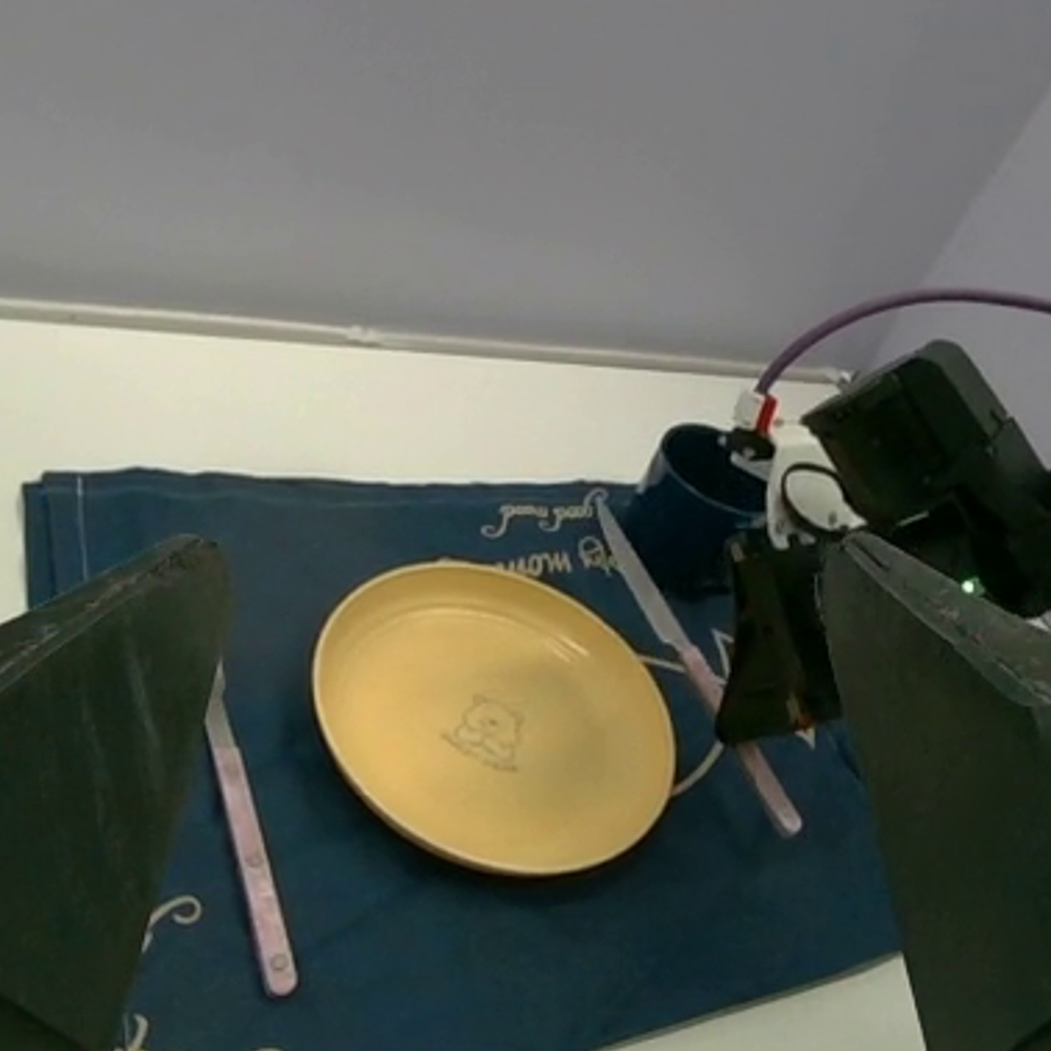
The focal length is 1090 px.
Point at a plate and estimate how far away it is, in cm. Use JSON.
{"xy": [493, 721], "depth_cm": 58.4}
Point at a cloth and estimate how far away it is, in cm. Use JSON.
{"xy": [443, 974], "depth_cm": 46.8}
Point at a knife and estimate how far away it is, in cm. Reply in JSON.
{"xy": [649, 596], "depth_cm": 71.3}
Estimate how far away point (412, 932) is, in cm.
47.7
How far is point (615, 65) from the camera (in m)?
0.79
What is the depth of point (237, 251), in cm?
77.2
